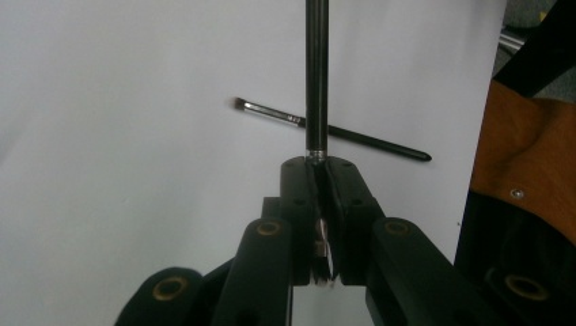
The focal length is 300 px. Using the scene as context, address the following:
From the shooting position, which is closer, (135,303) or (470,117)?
(135,303)

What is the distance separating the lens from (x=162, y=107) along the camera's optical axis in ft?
0.683

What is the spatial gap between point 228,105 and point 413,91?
0.483 feet

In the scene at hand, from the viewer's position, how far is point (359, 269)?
7.8 cm

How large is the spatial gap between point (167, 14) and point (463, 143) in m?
0.253

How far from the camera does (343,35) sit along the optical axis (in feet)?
0.801

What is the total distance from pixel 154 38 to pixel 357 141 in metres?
0.172

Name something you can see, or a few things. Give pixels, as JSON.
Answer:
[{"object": "whole handle", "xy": [315, 75]}]

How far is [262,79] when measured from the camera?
224 mm

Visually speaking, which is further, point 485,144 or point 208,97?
point 485,144

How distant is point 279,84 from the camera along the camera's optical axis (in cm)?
22.5

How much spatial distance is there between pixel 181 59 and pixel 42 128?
103 mm

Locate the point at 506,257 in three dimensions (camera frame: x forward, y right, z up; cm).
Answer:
(24.1, 18.0, -7.8)

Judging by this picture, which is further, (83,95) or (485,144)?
(485,144)

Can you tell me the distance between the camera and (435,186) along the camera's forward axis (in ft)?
0.712

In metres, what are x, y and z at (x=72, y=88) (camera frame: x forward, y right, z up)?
(0.204, -0.150, 0.052)

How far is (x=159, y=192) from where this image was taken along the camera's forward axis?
0.632ft

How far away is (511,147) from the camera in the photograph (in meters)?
0.287
